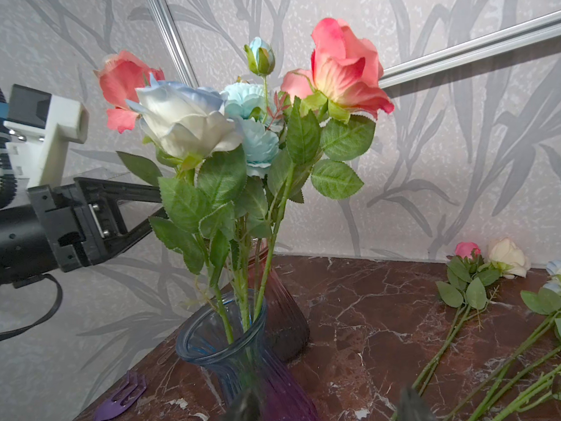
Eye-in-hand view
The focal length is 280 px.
Query: Would you say the vase at (245,366) is left or right of the gripper?
Result: left
Query: How far ahead along the tool axis is the vase at (245,366) from the TCP?
Result: about 14.8cm
